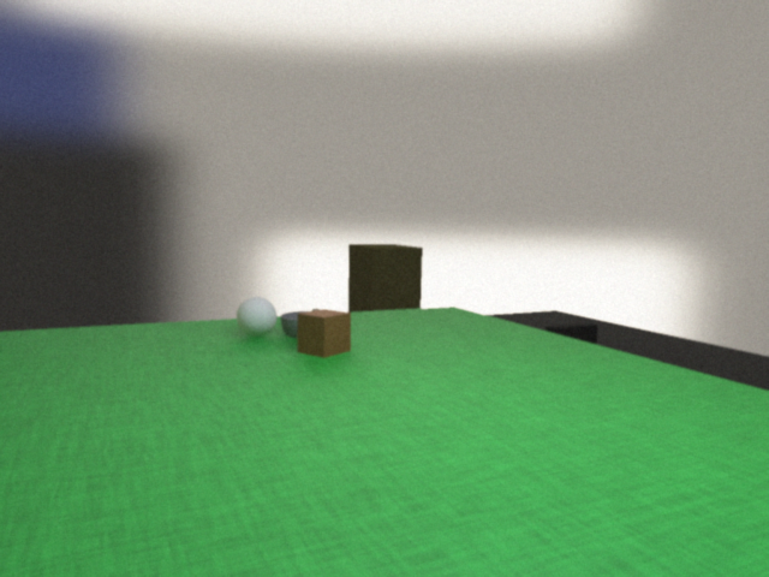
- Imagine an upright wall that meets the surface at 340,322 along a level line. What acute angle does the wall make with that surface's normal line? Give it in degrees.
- 90 degrees
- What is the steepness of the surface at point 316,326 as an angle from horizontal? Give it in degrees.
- 90 degrees
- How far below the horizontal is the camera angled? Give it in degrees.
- 7 degrees
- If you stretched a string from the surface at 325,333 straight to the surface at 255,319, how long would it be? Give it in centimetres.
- 17.1 centimeters
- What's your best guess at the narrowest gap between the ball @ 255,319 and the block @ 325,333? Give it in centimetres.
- 10.4 centimeters
